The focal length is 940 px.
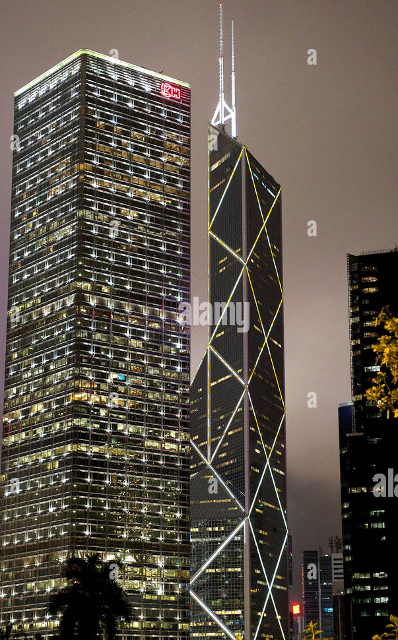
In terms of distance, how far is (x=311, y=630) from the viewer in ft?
62.3

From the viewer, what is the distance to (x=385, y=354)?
17421 millimetres

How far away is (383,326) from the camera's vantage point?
1767 cm

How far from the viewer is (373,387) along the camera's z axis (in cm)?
1750

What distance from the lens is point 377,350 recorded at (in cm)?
1694

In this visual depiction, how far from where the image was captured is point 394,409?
17.6m

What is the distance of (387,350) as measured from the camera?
17.4 m

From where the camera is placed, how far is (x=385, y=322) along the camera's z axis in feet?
58.3
